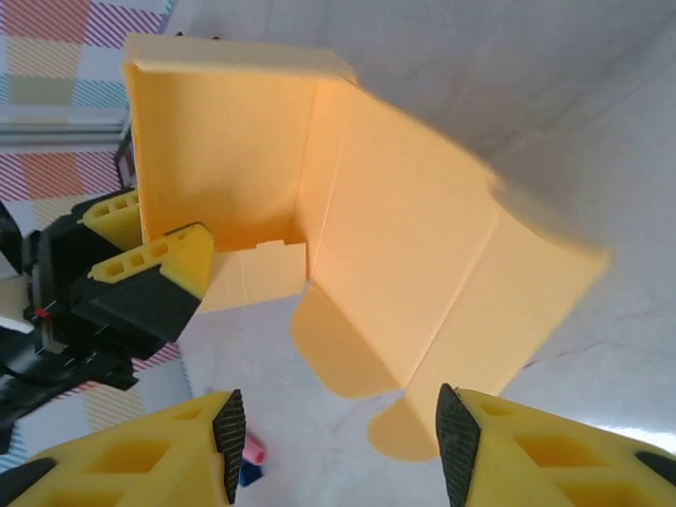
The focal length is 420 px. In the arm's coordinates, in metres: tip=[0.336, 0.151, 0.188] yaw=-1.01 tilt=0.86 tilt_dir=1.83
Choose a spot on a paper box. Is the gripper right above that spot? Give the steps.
Paper box: pixel (251, 168)
Where the gripper would land: (604, 267)
Offset right in the image ~ -0.149 m
Offset up in the image ~ 0.051 m
Image right, in the arm's axes = (cos(yaw), sin(yaw)) = (cos(-1.01), sin(-1.01)) = (0.532, -0.847)
Image up, in the arm's axes = (-sin(yaw), cos(yaw)) = (0.847, 0.532)
Move = offset right * image right + offset up * image up = -0.149 * (0.532, -0.847) + 0.051 * (0.847, 0.532) = (-0.036, 0.153) m
Goal = tip + move = (0.336, 0.151) + (-0.036, 0.153) = (0.300, 0.304) m
Length of the move = sqrt((-0.036)**2 + 0.153**2) = 0.157 m
Lined up (within 0.02 m)? 0.157 >= 0.02, so no
